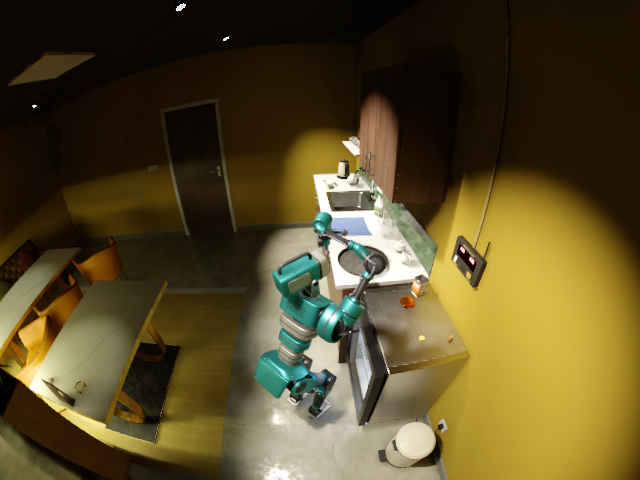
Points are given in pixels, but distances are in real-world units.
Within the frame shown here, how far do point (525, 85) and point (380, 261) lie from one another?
0.914 m

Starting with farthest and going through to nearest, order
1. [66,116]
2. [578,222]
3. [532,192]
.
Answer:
[66,116] → [532,192] → [578,222]

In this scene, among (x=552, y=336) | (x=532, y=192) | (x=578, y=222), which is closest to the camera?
(x=578, y=222)

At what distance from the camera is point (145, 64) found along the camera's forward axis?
2226mm

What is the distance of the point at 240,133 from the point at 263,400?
10.280 ft

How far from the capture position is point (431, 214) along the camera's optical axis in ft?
5.024

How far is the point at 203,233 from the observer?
3965 millimetres

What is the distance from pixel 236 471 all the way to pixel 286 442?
428 mm

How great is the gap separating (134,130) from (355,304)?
3.939m

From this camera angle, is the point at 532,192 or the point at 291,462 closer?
the point at 532,192

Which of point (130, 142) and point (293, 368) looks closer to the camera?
point (293, 368)

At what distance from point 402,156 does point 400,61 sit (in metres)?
1.087

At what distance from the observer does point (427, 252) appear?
1602 mm

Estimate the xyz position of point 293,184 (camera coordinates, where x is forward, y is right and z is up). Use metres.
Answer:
(3.677, -0.381, 0.797)

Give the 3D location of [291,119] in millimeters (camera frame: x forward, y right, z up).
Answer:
(3187, -377, 1594)

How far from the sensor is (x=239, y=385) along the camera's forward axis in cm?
183.1

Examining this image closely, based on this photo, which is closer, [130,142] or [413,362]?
[413,362]

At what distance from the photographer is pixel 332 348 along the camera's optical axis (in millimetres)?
2175

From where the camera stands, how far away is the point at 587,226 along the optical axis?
46.8 cm

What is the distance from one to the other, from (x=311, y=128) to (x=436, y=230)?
8.007 feet

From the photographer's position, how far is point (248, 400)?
1.720 meters

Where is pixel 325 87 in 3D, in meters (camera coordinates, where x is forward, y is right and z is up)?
(2.992, 0.071, 1.981)

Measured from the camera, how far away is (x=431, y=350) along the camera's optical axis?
1.147 m
